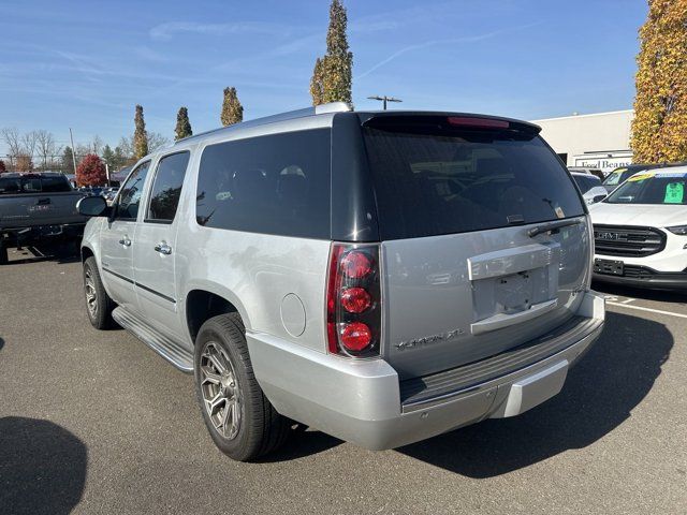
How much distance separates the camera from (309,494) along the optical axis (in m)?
2.73

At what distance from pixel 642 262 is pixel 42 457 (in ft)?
20.4

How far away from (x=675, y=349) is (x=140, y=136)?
5596cm

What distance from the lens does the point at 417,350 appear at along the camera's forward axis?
7.79ft

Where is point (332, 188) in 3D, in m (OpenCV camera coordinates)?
(-0.05, -0.32, 2.38)

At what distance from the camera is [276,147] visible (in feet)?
9.27

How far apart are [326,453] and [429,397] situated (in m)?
1.10

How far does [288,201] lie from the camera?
2629mm

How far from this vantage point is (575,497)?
104 inches

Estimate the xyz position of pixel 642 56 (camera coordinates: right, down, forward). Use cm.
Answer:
(1033, -695, 1795)

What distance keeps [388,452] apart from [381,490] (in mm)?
391

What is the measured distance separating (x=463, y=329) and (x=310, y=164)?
3.57 feet

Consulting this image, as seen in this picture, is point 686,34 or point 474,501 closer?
point 474,501

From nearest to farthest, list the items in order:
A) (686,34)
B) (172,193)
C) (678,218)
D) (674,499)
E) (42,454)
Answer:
(674,499), (42,454), (172,193), (678,218), (686,34)

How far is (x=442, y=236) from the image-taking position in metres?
2.41

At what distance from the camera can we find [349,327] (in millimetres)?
2250

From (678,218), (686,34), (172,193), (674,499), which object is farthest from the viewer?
(686,34)

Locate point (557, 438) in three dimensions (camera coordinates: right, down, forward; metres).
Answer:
(1.33, 1.13, 3.23)

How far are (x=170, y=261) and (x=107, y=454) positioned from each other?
1261 mm

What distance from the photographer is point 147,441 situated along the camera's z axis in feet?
10.8

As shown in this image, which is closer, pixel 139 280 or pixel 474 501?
pixel 474 501

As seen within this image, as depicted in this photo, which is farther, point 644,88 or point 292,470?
point 644,88

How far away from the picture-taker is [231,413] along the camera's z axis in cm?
304
